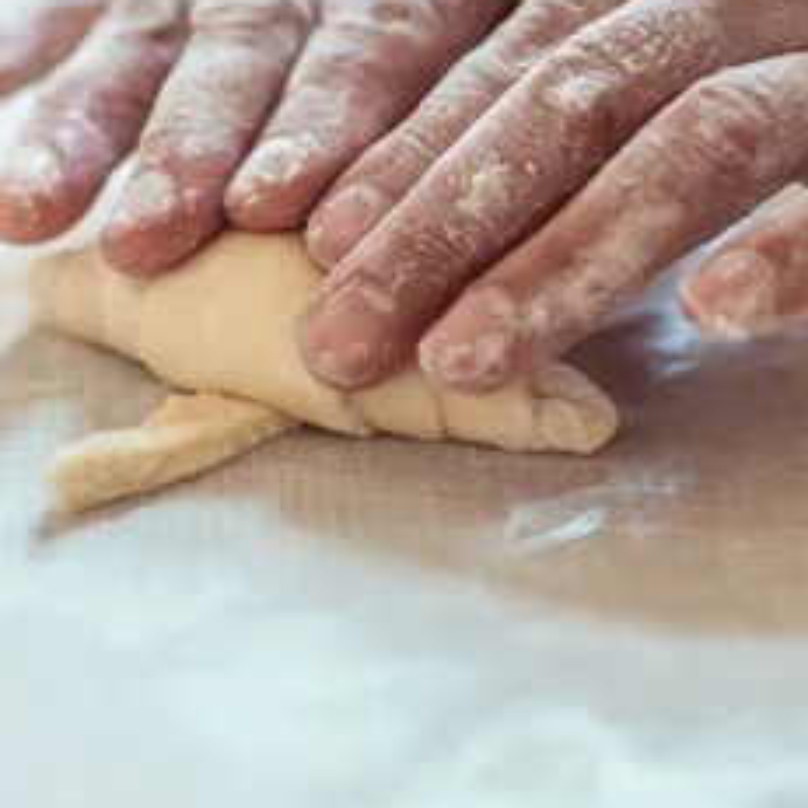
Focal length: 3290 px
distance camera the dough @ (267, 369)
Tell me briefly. In this image, the depth of the dough @ (267, 369) is roughly 0.574 meters.
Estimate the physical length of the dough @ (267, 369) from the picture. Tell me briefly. The maximum extent of the dough @ (267, 369) is roughly 0.105 meters.
